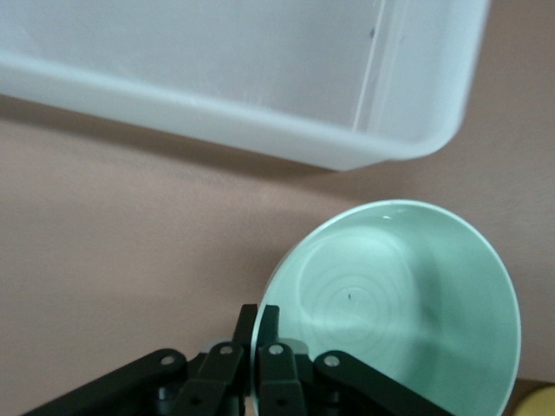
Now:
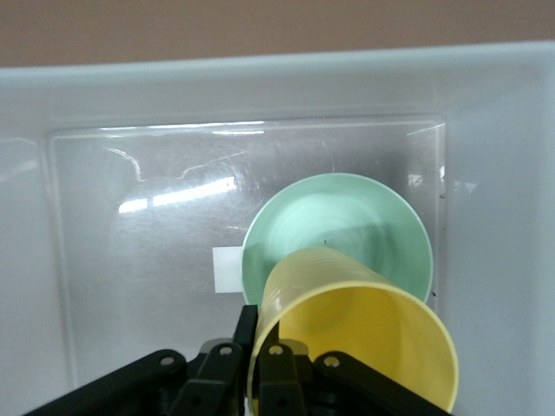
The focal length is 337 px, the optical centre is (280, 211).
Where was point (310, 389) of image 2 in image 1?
on the gripper
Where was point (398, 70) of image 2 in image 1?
out of view
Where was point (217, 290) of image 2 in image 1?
out of view
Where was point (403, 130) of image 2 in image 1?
out of view
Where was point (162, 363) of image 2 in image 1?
on the gripper
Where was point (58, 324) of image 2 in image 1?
out of view
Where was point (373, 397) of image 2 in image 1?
on the gripper
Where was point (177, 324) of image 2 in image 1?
out of view
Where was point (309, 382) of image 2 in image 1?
on the gripper
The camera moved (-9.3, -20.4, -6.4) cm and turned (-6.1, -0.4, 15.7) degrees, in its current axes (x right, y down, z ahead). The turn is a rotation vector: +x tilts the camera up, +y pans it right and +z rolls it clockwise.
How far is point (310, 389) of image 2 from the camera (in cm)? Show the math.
Match in image 1: it moves with the camera, so can't triangulate
Estimated depth ≈ 10.9 cm
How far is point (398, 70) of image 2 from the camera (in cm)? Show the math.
Match in image 1: out of view, so can't triangulate
Estimated depth ≈ 15.5 cm
